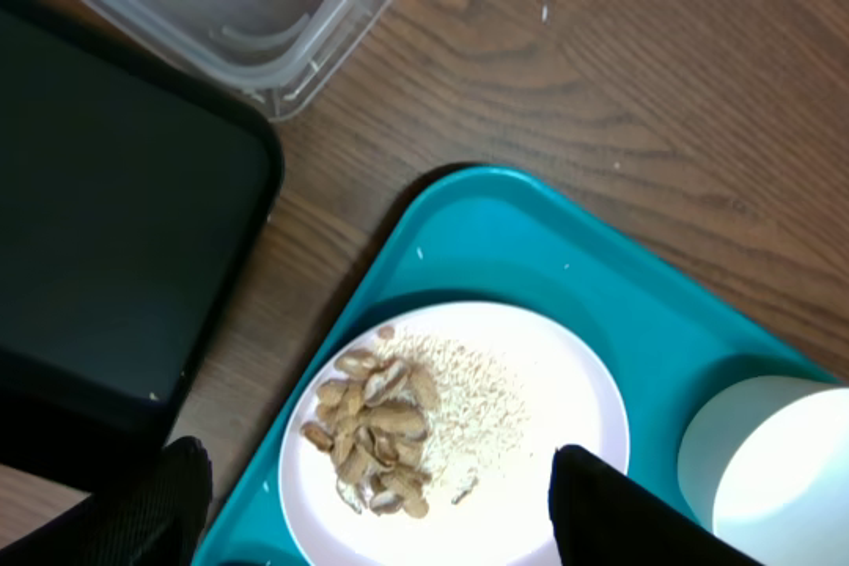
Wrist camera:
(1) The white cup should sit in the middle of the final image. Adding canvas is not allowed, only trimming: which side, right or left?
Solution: Left.
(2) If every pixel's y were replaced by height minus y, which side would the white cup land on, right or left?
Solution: Right.
